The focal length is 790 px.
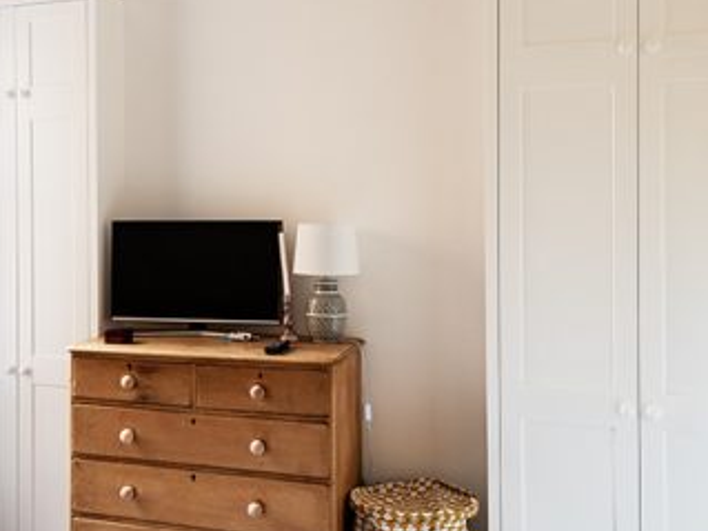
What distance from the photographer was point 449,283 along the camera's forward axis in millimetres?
3202

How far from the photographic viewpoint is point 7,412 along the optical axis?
3248 mm

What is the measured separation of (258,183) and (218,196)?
185 millimetres

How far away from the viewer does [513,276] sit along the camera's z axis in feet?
9.19

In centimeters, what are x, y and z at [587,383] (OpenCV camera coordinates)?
(74, 38, 277)

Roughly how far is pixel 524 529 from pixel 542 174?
47.2 inches

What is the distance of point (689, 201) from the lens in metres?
2.70

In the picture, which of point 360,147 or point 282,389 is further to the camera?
point 360,147

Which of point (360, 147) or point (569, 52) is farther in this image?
point (360, 147)

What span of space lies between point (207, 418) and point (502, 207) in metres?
1.25

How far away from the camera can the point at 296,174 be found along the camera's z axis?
3290 mm

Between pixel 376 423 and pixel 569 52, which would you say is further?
pixel 376 423

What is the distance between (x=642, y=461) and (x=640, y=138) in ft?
3.39

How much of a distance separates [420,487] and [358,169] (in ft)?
4.08

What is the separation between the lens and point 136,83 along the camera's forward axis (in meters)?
3.37

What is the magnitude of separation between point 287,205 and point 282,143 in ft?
0.86

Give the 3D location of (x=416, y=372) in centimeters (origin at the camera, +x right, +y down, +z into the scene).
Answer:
(22, 42, 323)

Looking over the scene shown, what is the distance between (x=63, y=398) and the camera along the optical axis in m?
3.21

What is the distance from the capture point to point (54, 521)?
10.6 ft

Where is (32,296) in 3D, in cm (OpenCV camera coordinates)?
(-136, 13, 319)

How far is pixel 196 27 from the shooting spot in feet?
10.9
